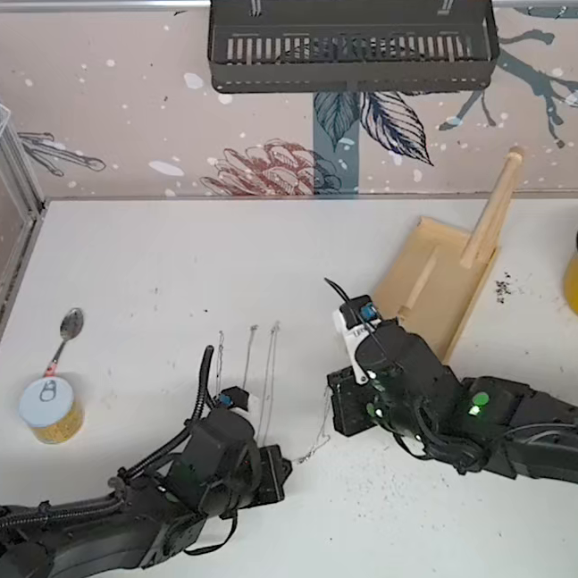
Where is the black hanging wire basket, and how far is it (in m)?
(291, 42), 0.952 m
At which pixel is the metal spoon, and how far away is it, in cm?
(71, 322), 104.0 cm
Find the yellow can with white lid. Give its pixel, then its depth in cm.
(47, 406), 90.7 cm
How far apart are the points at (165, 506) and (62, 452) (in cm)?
33.1
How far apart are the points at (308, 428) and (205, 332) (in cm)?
24.2
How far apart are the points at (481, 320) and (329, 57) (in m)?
0.50
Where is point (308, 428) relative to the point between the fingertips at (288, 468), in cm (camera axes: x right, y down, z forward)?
2.8, -4.2, 4.9
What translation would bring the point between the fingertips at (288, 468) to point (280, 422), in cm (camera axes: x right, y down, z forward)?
-1.4, -4.6, 6.8
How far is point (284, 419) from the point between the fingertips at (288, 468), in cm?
8.4
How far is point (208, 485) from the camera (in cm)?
68.7
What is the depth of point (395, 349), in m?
0.61
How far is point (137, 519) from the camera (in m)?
0.60
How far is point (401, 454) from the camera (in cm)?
91.0
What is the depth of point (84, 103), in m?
1.11
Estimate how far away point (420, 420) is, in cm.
60.5
